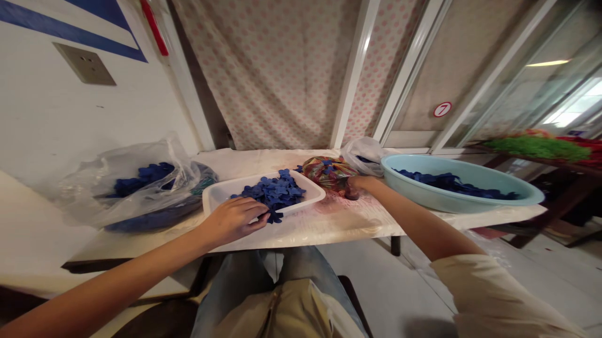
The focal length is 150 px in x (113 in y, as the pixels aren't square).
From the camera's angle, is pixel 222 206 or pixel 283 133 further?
pixel 283 133

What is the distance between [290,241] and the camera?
32.3 centimetres

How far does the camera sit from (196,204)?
0.373m

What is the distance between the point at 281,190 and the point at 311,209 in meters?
0.112

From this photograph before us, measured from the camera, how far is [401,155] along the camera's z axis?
53.6cm

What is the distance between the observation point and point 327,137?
3.298 feet

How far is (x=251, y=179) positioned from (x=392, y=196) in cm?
38.5

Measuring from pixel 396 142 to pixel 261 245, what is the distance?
91.99 inches

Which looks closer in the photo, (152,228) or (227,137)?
(152,228)

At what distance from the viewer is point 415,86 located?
2.796ft

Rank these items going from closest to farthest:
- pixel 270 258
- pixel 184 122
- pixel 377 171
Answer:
pixel 377 171, pixel 184 122, pixel 270 258

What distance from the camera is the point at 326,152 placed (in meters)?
0.895

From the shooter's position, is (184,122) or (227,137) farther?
(227,137)

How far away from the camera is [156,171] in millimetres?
471

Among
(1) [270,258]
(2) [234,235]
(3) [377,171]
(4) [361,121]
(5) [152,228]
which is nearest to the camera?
(2) [234,235]

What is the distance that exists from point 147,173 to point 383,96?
1.229m

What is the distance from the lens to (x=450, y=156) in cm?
118.7

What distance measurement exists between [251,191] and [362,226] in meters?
0.327

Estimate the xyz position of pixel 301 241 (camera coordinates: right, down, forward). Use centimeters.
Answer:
(1.5, 21.4, 32.7)

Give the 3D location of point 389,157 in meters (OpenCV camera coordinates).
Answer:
(0.343, -0.058, 0.534)

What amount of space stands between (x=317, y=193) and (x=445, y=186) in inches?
16.42

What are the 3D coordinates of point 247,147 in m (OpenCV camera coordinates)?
(-0.334, -0.199, 1.026)

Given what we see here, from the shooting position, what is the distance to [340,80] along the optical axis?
78.5 cm
